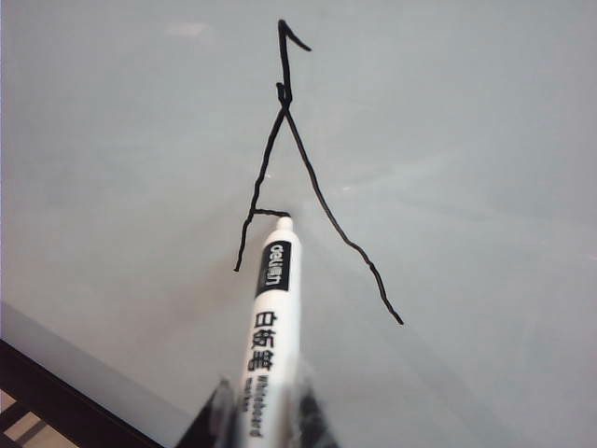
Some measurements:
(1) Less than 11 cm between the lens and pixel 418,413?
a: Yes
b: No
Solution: b
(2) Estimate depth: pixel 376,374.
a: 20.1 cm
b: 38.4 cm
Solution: a
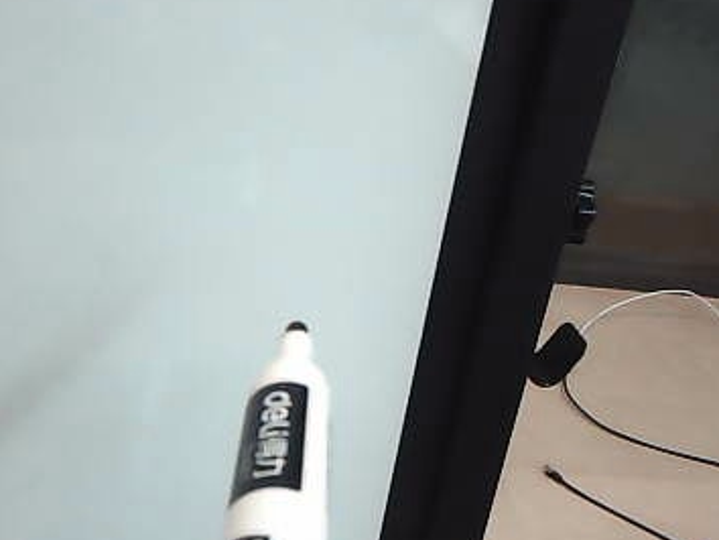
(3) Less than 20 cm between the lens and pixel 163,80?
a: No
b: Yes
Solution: a
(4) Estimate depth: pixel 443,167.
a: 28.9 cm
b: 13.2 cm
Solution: a
